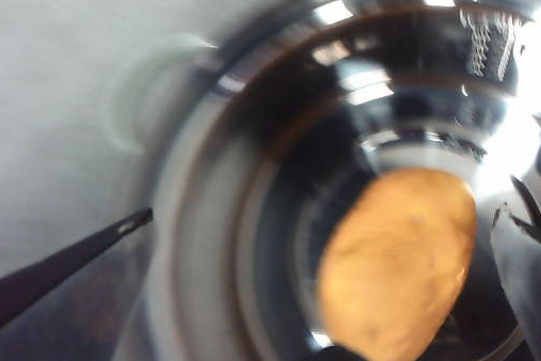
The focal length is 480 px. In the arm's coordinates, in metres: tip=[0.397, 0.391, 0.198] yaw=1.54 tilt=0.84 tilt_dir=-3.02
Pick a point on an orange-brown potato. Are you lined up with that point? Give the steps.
Orange-brown potato: at (395, 264)
Going straight down, the gripper lands at: (352, 270)
Gap right in the image ≈ 0.017 m
Gap up in the image ≈ 0.002 m
Image right, in the arm's axes = (cos(yaw), sin(yaw)) = (cos(1.54), sin(1.54)) = (0.031, 1.000)
Image up, in the arm's axes = (-sin(yaw), cos(yaw)) = (-1.000, 0.031)
Move = gap right * image right + gap up * image up = 0.017 * (0.031, 1.000) + 0.002 * (-1.000, 0.031) = (-0.001, 0.017) m
Goal = tip + move = (0.397, 0.391) + (-0.001, 0.017) = (0.396, 0.408) m
Distance to move = sqrt((-0.001)^2 + 0.017^2) = 0.017 m
Lined up (within 0.02 m)? 0.017 < 0.02, so yes
